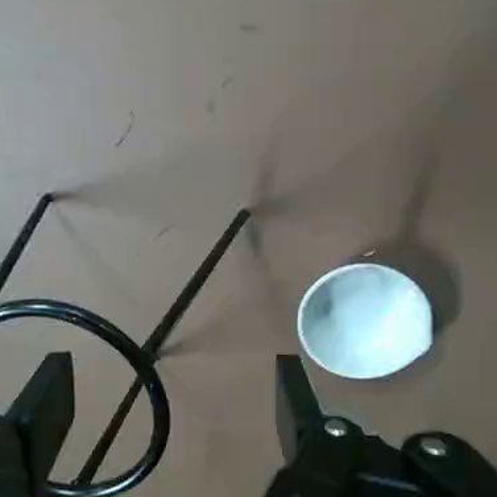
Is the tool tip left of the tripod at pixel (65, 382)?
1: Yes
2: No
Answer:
2
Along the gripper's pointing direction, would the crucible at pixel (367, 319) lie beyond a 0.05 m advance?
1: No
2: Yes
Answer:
2
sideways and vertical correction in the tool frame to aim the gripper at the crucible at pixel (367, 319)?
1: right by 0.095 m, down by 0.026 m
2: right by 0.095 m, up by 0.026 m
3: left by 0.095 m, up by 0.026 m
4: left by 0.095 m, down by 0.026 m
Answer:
1
